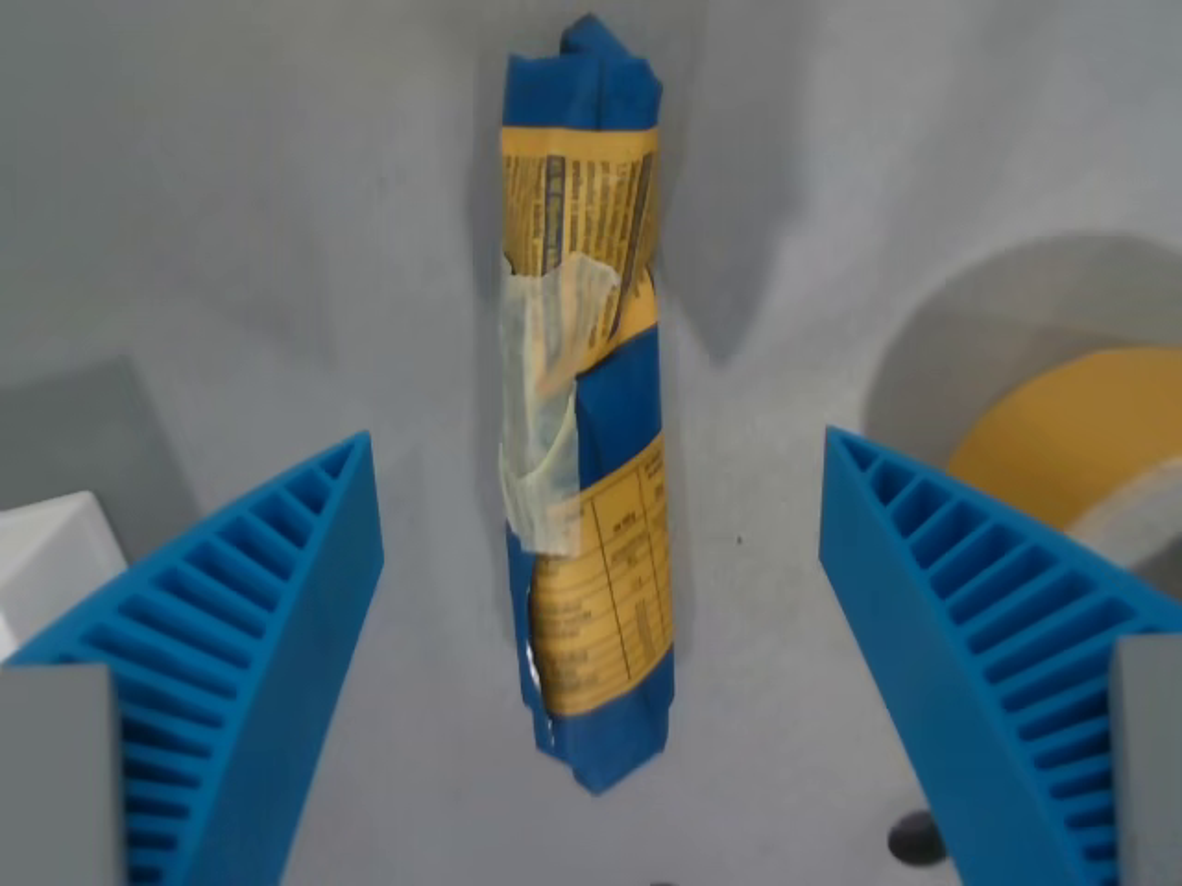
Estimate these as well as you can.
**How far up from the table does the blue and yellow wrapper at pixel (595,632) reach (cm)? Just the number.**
3.6

